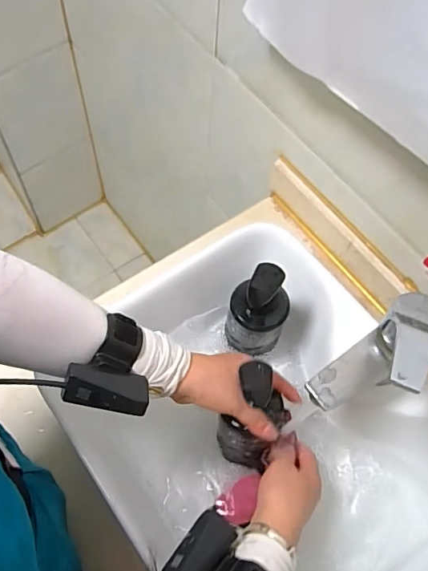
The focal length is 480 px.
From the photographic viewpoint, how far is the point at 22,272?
14.41 inches

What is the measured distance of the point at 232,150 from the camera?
93.2 centimetres

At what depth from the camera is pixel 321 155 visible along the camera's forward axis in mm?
738

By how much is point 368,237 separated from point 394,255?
0.05 metres

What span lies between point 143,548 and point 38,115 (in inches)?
48.25

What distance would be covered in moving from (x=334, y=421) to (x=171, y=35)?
68.8cm

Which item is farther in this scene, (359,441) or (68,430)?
(359,441)

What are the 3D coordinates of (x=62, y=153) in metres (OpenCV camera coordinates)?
(-0.454, -0.372, 1.468)

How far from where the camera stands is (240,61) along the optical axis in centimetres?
77.9

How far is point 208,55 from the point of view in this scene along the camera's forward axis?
0.84m

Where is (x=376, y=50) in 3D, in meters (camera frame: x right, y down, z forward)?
(0.143, -0.204, 0.497)

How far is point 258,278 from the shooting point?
0.53m

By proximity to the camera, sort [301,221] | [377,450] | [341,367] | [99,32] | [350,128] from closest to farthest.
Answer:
[341,367], [377,450], [350,128], [301,221], [99,32]

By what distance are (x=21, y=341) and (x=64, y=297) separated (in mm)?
51

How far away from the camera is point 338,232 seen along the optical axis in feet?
2.47

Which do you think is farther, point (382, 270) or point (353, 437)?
point (382, 270)

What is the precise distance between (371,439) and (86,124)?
1.15m

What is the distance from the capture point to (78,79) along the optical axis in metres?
1.26

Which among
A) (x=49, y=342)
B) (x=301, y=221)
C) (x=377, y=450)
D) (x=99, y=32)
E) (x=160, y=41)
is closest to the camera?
(x=49, y=342)

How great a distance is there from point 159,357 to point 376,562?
36.5 cm

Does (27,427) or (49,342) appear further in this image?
(27,427)

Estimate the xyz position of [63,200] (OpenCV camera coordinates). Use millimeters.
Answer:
(-503, -262, 1611)

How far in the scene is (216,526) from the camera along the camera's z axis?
39.0cm
